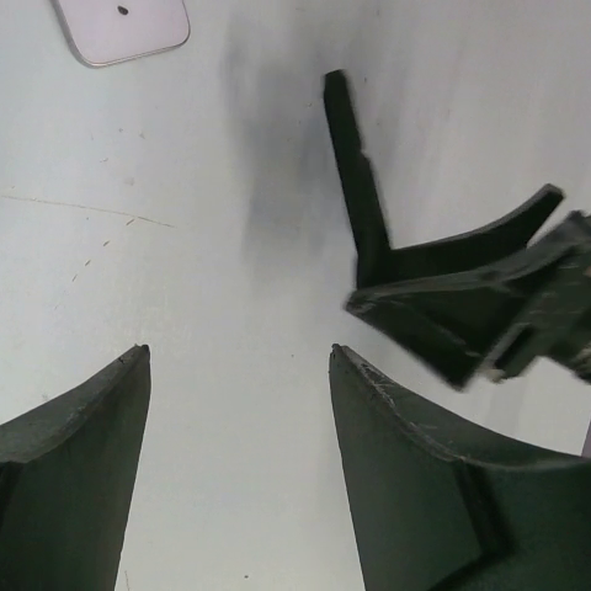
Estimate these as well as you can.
[request] I need to know whether the white phone is less than 34 centimetres from the hand's fingertips.
Options: Yes | No
[reply] Yes
